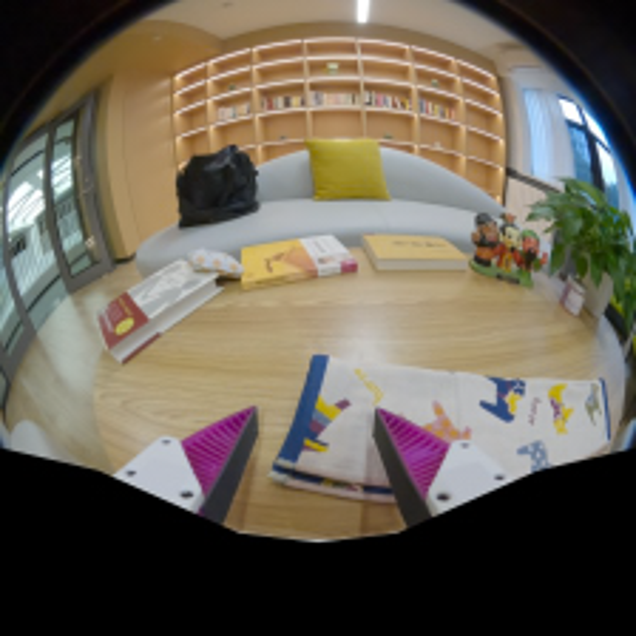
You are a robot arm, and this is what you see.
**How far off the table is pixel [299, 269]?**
~19 millimeters

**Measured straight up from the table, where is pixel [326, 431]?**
~0 millimeters

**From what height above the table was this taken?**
~208 millimeters

